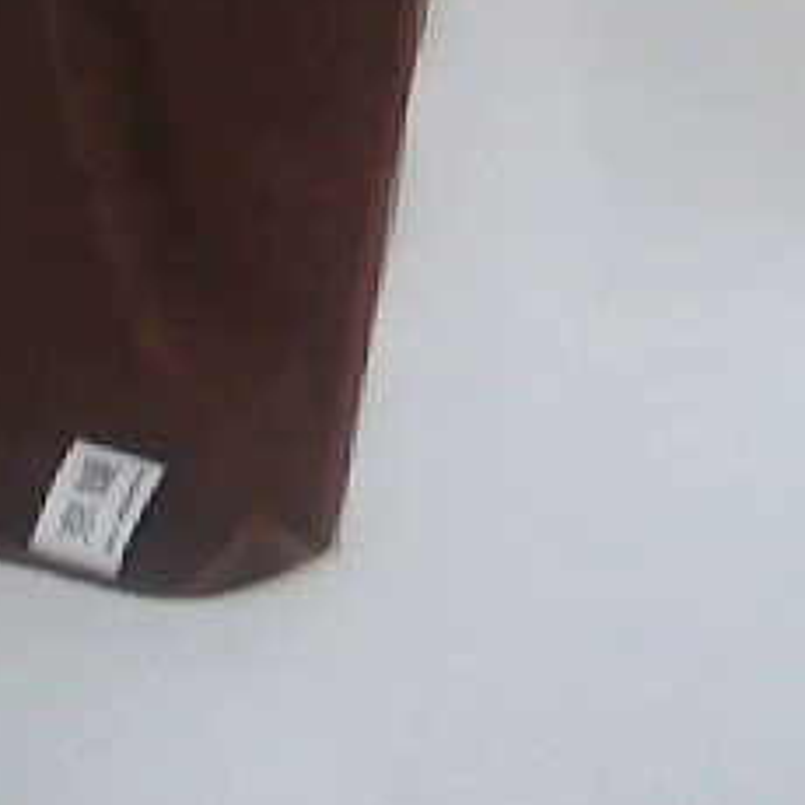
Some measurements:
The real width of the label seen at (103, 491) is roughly 0.025 meters.
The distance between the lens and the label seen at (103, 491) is 0.464 meters.
